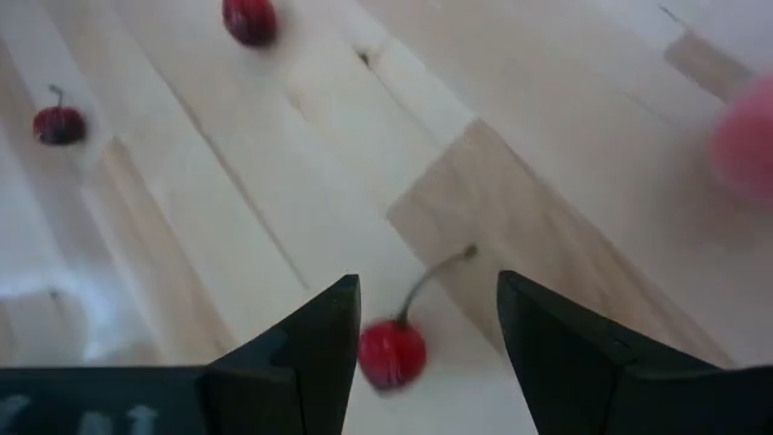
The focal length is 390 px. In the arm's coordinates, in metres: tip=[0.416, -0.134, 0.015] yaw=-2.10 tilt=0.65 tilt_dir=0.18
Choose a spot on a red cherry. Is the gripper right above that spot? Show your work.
Red cherry: pixel (391, 354)
Going straight down, the gripper lands at: (448, 287)
Offset right in the picture ≈ -0.012 m
Offset up in the picture ≈ -0.019 m
Picture right, in the arm's axes = (cos(yaw), sin(yaw)) = (cos(-2.10), sin(-2.10)) = (-0.505, -0.863)
Picture up, in the arm's axes = (-sin(yaw), cos(yaw)) = (0.863, -0.505)
Move = offset right × picture right + offset up × picture up = -0.012 × (-0.505, -0.863) + (-0.019) × (0.863, -0.505) = (-0.010, 0.020) m
Goal = tip + move = (0.416, -0.134) + (-0.010, 0.020) = (0.406, -0.114) m
Distance to move = √((-0.010)² + 0.020²) = 0.022 m
Lined up (within 0.02 m)? 0.022 ≥ 0.02, so no
